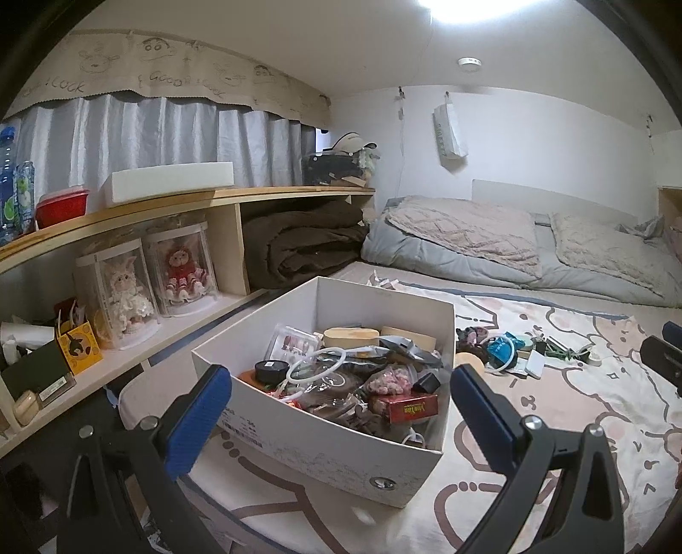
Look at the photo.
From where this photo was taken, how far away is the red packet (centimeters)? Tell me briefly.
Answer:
23.9 centimeters.
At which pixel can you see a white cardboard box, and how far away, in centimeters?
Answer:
(333, 460), 20.0 centimeters
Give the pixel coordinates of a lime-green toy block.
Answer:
I can't spot any lime-green toy block.
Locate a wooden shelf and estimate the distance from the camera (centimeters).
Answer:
(171, 205), 42.5 centimeters
